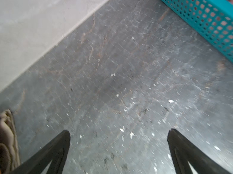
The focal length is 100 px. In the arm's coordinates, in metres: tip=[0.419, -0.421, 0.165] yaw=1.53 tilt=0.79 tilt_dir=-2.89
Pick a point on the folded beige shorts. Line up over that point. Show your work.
Folded beige shorts: pixel (8, 134)
Going straight down, the gripper lands at: (136, 122)
Offset right in the picture ≈ -0.402 m
Offset up in the picture ≈ -0.041 m
Picture right, in the arm's axes = (cos(yaw), sin(yaw)) = (cos(1.53), sin(1.53)) = (0.041, 0.999)
Picture up, in the arm's axes = (-sin(yaw), cos(yaw)) = (-0.999, 0.041)
Move = offset right · picture right + offset up · picture up = -0.402 · (0.041, 0.999) + (-0.041) · (-0.999, 0.041) = (0.024, -0.403) m
Target = tip + move = (0.419, -0.421) + (0.024, -0.403) = (0.443, -0.824) m
Distance to move = √(0.024² + (-0.403)²) = 0.404 m
Lined up to begin with (within 0.02 m)? 0.404 ≥ 0.02, so no
